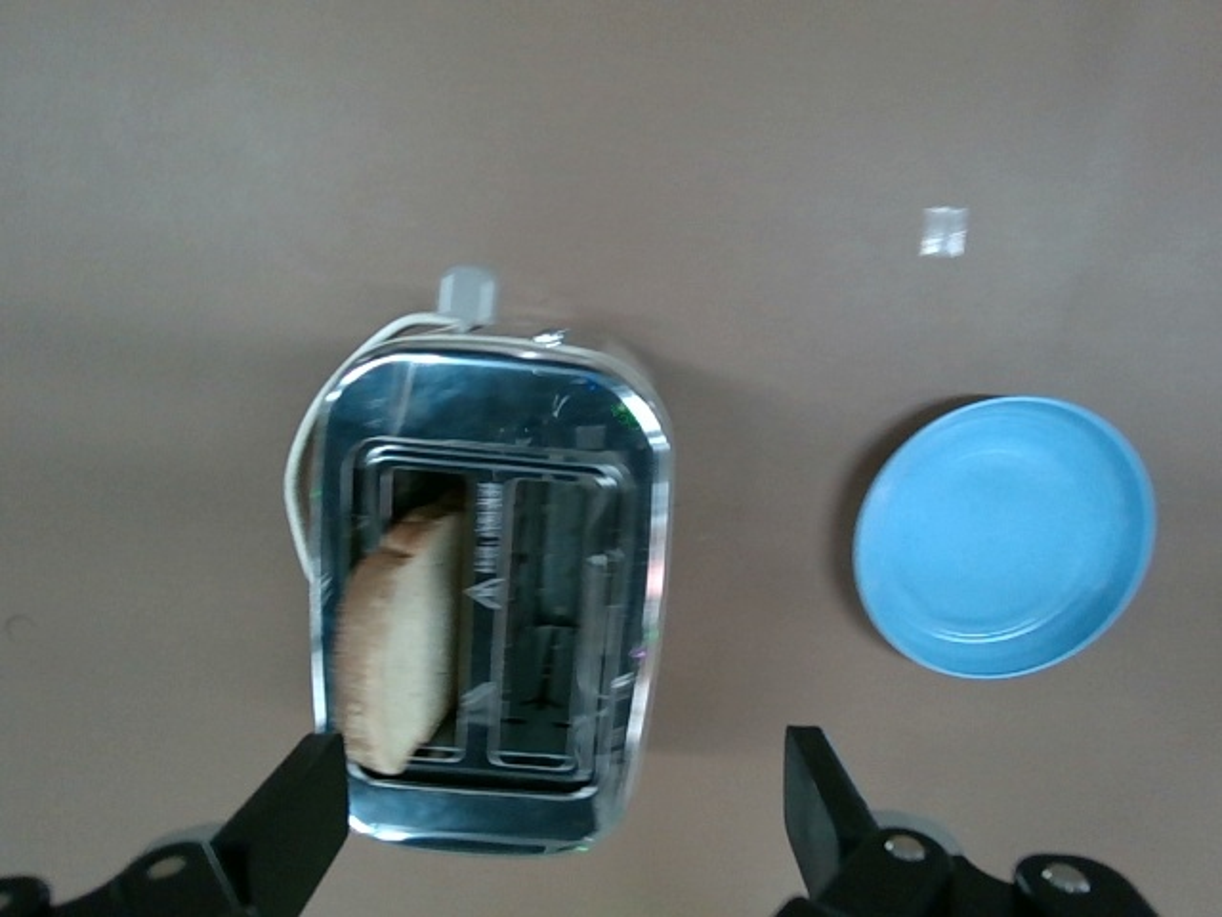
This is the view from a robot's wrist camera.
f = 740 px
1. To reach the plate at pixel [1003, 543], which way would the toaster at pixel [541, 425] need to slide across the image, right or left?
right
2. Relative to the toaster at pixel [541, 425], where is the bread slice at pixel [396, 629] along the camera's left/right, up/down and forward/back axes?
left: 57mm, down: 82mm and back: 11mm
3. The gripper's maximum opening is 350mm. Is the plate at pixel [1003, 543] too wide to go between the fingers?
no
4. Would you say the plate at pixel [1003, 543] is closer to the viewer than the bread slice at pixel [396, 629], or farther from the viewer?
farther
